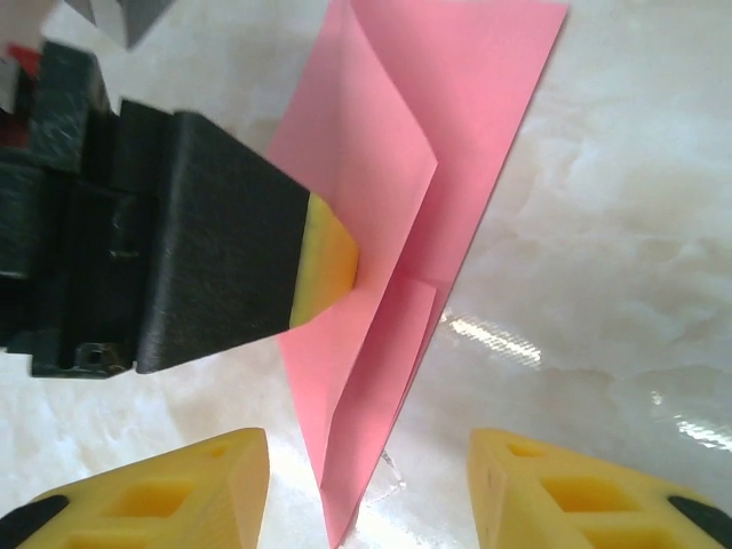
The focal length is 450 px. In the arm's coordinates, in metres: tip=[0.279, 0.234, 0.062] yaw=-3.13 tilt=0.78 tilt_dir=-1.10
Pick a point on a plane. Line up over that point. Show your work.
Plane: pixel (436, 148)
Spot straight below the gripper: (436, 427)
Error right in the image: about 0.005 m
Error up in the image: about 0.093 m
Image right, in the arm's axes = (cos(yaw), sin(yaw)) = (cos(-3.13), sin(-3.13)) = (-1.000, -0.012)
Image up, in the arm's axes = (-sin(yaw), cos(yaw)) = (0.012, -1.000)
Move = error right * image right + error up * image up = 0.005 * (-1.000, -0.012) + 0.093 * (0.012, -1.000) = (-0.004, -0.093) m
Target = tip + move = (0.279, 0.234) + (-0.004, -0.093) = (0.275, 0.141) m
Distance to move = sqrt((-0.004)^2 + (-0.093)^2) = 0.093 m
Lined up already (within 0.02 m)? 0.093 >= 0.02, so no
